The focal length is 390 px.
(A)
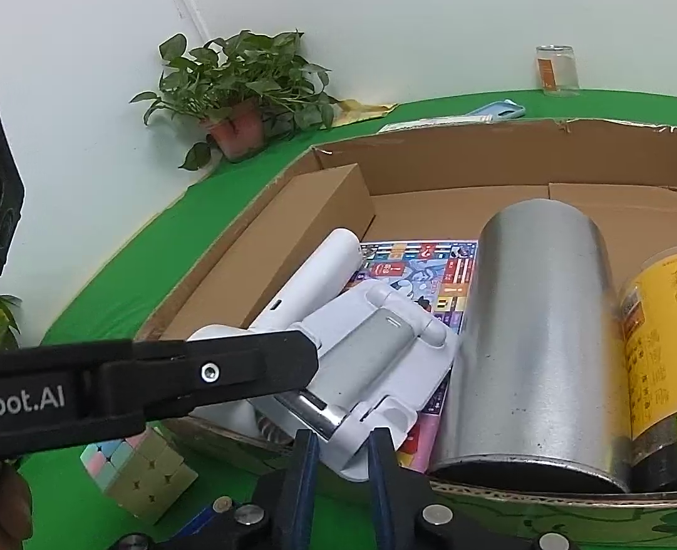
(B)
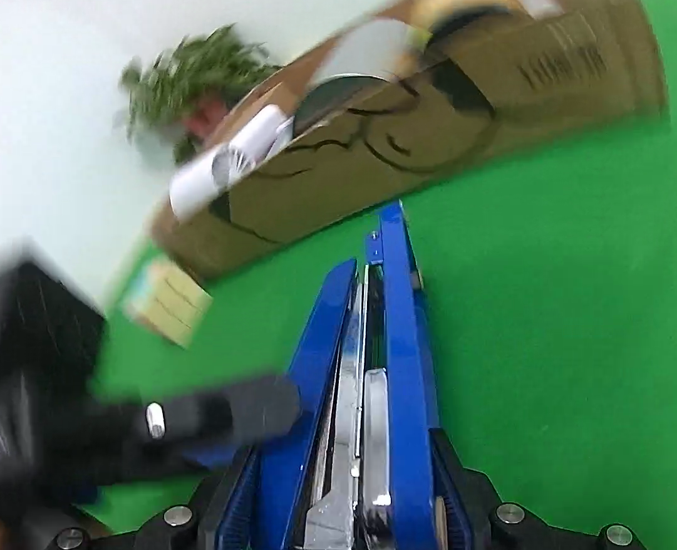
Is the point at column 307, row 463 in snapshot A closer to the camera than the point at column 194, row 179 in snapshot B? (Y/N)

Y

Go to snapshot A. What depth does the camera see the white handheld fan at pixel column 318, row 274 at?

0.242 metres

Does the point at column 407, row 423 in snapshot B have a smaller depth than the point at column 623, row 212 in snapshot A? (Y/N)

Y

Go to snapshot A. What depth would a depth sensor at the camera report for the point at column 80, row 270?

0.698 metres

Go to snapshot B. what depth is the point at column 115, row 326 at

0.583 metres

